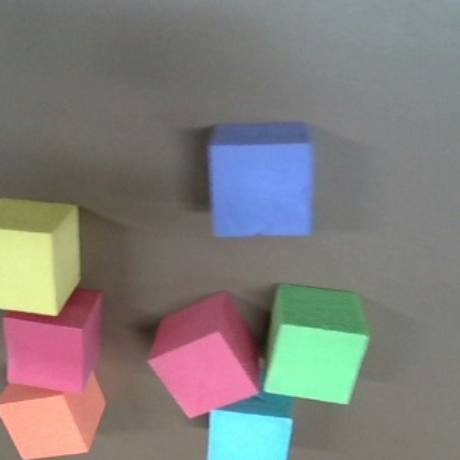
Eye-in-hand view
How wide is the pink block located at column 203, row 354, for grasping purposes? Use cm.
7.8 cm
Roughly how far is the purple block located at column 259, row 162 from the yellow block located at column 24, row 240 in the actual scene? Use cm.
16.1 cm
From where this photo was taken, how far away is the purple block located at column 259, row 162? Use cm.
33.3 cm
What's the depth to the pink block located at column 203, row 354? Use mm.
401 mm
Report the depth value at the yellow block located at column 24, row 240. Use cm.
37.5 cm
